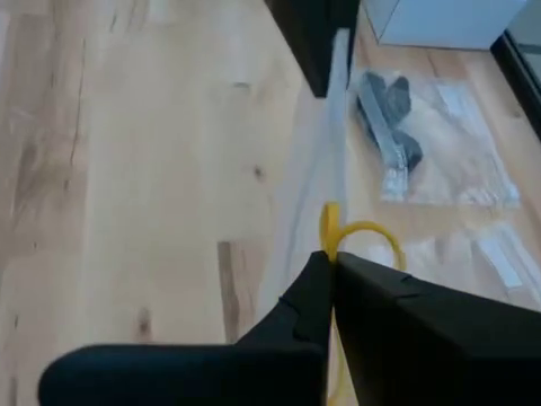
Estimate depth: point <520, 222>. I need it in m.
Roughly 0.324 m.

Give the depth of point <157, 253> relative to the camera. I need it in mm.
Roughly 259 mm.

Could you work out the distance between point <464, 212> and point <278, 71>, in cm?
Roughly 22.1 cm.

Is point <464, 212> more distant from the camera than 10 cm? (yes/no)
Yes.

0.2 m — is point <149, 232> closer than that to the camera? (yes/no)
No.

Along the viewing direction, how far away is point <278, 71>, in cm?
Roughly 36.0 cm.

